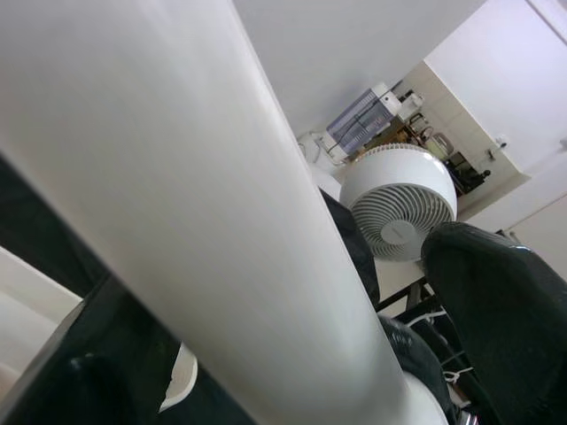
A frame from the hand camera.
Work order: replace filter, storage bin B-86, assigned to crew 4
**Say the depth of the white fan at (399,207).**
850 mm

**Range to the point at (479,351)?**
74 mm

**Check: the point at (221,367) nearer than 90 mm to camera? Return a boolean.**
True

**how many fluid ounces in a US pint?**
There are 16 US fluid ounces in a US pint.

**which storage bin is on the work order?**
The work order lists storage bin B-86.

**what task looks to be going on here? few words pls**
Handling a large white cylindrical object

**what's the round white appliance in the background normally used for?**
It's a fan, normally used to move air around a room.

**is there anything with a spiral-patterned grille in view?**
Yes, there's one in the upper right part of the view.

